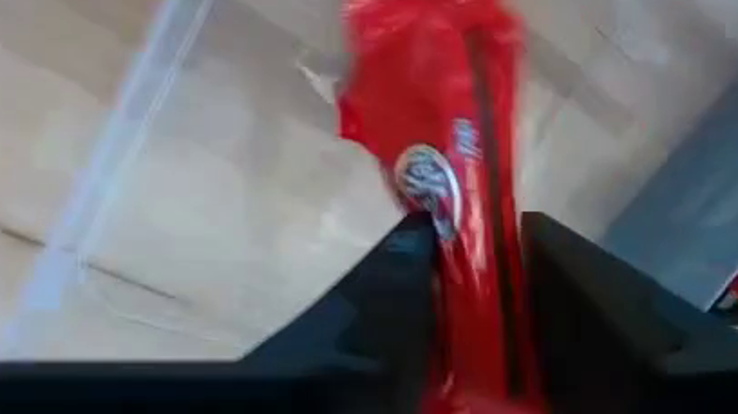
Left/right offset of the red candy seen at column 463, row 212 with respect to the end effector?
Left 0.6 centimeters.
